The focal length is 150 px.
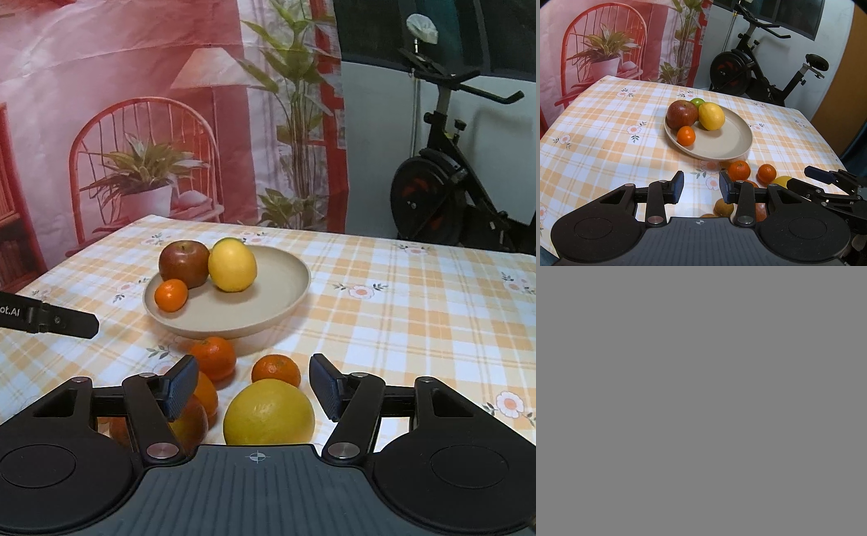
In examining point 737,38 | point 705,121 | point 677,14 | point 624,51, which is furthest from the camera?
point 737,38

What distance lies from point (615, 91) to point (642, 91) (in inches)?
3.60

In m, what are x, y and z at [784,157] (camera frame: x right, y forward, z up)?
(0.209, 0.337, -0.047)

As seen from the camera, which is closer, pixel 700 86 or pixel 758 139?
pixel 758 139

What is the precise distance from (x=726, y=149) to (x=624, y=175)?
20.2cm

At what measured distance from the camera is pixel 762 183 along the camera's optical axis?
0.267 metres

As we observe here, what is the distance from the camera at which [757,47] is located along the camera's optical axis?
4.292 ft

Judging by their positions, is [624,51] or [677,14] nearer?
[624,51]

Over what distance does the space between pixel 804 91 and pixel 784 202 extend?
4.958 ft

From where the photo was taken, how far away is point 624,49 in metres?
0.524

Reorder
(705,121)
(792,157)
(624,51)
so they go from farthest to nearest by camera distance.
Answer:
(624,51), (792,157), (705,121)

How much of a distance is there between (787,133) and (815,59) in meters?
0.797

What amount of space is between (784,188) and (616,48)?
27.61 inches

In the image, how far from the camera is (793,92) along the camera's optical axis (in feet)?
4.087

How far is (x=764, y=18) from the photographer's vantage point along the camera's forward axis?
3.919 ft

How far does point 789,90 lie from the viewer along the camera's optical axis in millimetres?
1038

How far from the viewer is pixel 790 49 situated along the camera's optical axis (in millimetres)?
1084

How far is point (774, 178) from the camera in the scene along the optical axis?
25.4 cm

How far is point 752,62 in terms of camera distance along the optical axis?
3.821 feet

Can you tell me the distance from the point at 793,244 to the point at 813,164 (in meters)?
0.411

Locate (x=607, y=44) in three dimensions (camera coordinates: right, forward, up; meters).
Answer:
(-0.368, 0.443, 0.373)

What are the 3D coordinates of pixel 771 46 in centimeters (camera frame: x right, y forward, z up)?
(71.3, 120.5, 92.0)

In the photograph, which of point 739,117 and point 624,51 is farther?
point 624,51
